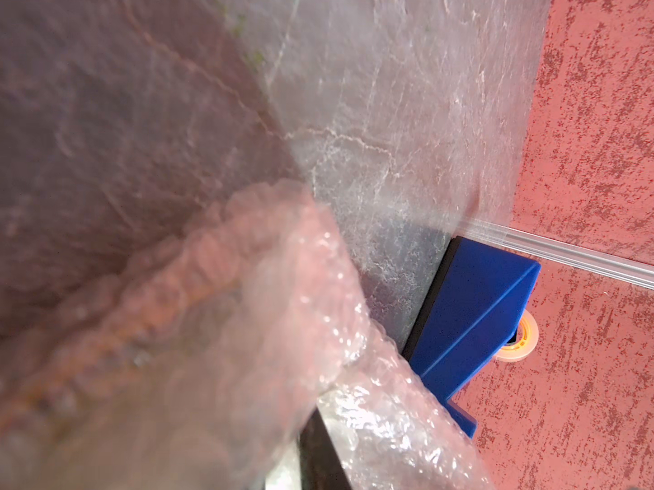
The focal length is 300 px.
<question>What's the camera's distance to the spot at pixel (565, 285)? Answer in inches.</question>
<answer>30.1 in, roughly.</answer>
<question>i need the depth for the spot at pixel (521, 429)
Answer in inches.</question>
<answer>The depth is 27.3 in.</answer>
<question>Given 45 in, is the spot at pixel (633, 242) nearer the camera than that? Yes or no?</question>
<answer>yes</answer>
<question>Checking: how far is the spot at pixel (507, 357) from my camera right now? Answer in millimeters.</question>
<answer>Maybe 278 mm.</answer>
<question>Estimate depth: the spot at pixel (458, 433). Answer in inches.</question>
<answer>I'd estimate 5.2 in.</answer>
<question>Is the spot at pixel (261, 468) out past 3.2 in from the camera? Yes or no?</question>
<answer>no</answer>
